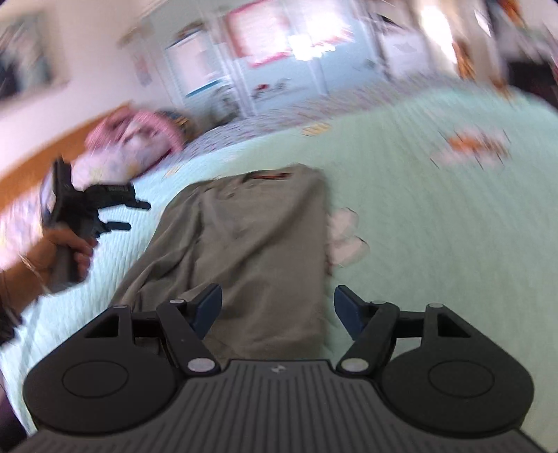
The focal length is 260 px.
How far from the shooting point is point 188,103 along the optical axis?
2396mm

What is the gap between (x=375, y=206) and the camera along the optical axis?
272 mm

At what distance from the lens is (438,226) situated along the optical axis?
0.208 m

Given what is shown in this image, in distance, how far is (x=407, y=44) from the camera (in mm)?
1569

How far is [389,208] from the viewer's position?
0.259 metres

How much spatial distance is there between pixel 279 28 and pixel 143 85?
1.330 m

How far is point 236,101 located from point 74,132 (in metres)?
1.519

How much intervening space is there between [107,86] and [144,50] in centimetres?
69.8

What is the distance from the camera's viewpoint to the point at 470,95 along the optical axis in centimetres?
47.9

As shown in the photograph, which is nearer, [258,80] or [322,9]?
[322,9]

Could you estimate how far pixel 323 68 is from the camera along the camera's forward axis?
1926mm

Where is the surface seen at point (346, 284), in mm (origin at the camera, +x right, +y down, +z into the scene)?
(53, 46, 200)

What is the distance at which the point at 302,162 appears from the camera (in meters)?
0.469

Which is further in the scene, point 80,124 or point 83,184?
point 80,124

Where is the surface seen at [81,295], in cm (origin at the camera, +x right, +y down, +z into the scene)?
(-36.8, 12.8, 37.3)

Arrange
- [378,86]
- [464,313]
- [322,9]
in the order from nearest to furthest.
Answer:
1. [464,313]
2. [378,86]
3. [322,9]

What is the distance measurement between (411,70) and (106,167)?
2.290m
